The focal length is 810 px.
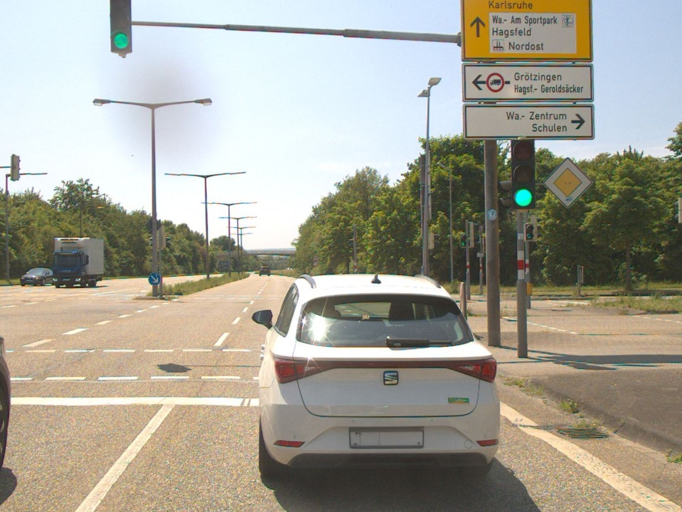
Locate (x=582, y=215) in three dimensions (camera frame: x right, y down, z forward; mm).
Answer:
(16261, -2602, 55218)

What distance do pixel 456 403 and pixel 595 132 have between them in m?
12.1

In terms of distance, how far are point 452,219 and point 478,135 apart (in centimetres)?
4353

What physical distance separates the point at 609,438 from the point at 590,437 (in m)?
0.16

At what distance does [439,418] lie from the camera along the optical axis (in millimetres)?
5008

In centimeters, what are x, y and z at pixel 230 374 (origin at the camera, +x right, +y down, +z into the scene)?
(-158, 161, 1151)

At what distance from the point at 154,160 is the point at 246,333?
21.8 meters

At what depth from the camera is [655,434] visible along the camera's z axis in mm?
7147

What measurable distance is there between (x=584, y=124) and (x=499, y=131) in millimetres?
1699

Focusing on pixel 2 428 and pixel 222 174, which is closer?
pixel 2 428

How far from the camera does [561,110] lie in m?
15.8

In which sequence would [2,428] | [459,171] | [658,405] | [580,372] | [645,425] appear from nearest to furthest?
[2,428]
[645,425]
[658,405]
[580,372]
[459,171]

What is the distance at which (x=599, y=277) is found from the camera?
189 feet

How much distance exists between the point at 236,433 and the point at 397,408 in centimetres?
303

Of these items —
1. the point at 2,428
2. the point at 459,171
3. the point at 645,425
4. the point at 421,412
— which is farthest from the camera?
the point at 459,171

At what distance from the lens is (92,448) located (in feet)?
22.1

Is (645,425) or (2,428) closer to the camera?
(2,428)

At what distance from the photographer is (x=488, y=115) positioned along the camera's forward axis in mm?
15618

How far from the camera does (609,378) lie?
409 inches

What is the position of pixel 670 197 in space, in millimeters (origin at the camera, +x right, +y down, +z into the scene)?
(22171, -3780, 55613)

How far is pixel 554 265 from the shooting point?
59.1m

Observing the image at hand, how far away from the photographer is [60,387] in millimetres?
10030

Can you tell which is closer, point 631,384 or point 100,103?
point 631,384
